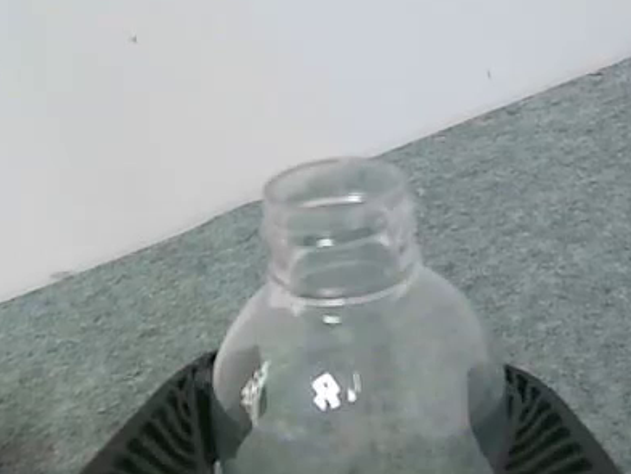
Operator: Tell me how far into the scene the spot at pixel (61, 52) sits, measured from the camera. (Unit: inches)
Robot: Roughly 19.9in from the viewpoint.
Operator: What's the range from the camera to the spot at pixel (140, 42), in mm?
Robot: Around 519mm.
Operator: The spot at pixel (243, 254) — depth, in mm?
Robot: It's 507mm away.
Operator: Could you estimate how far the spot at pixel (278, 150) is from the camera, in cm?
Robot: Depth: 59.1cm.
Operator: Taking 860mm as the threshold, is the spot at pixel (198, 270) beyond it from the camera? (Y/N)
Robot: N
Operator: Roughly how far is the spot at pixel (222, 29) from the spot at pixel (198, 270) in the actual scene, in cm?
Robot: Around 17.6cm, point to point.
